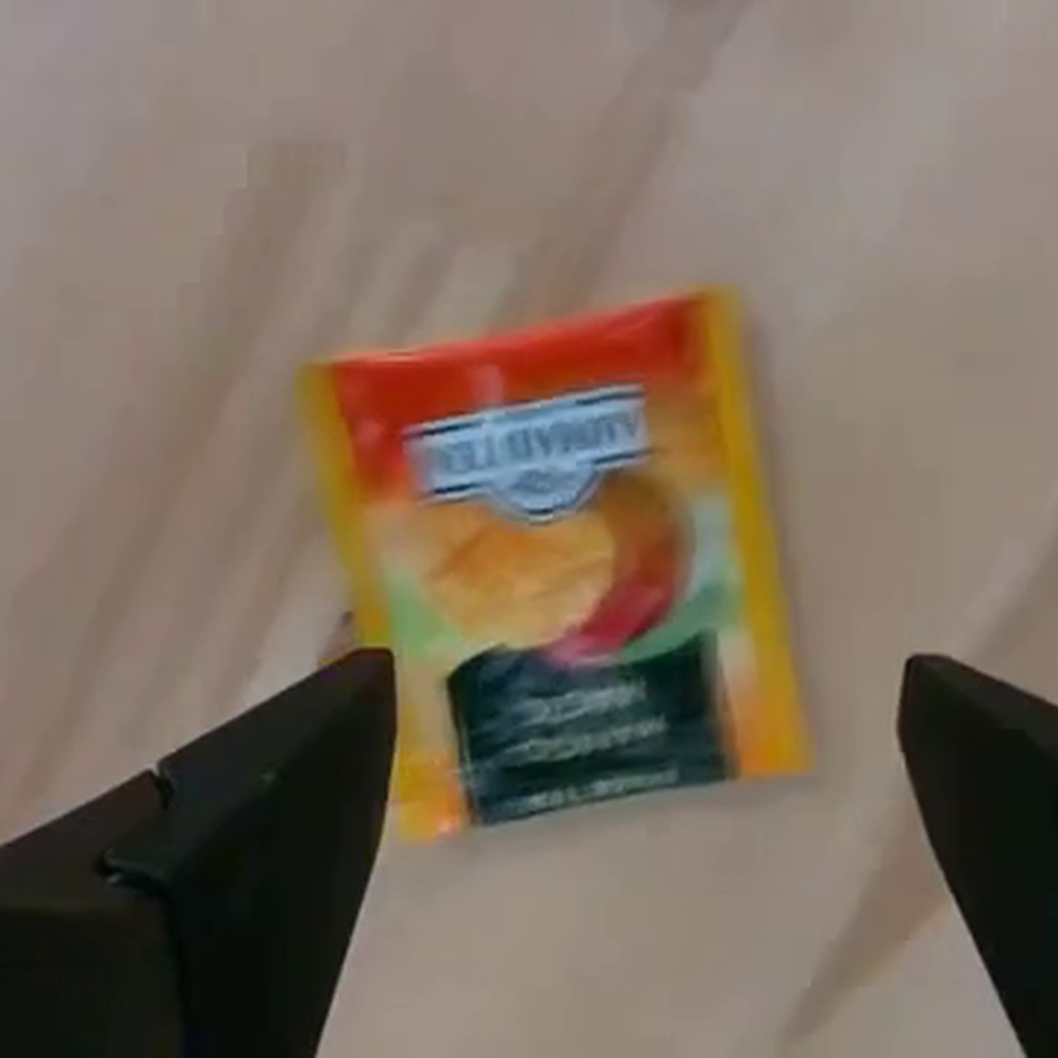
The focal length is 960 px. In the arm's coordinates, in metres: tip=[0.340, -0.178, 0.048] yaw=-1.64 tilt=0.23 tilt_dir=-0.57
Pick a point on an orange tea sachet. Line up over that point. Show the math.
Orange tea sachet: at (553, 559)
Where the gripper would land: (623, 625)
Error right in the picture ≈ -0.011 m
Error up in the picture ≈ 0.010 m
Picture right, in the arm's axes = (cos(yaw), sin(yaw)) = (cos(-1.64), sin(-1.64)) = (-0.069, -0.998)
Picture up, in the arm's axes = (-sin(yaw), cos(yaw)) = (0.998, -0.069)
Move = error right × picture right + error up × picture up = -0.011 × (-0.069, -0.998) + 0.010 × (0.998, -0.069) = (0.011, 0.010) m
Goal = tip + move = (0.340, -0.178) + (0.011, 0.010) = (0.351, -0.168) m
Length of the move = √(0.011² + 0.010²) = 0.015 m
Lined up before the move (within 0.02 m)? 0.015 < 0.02, so yes
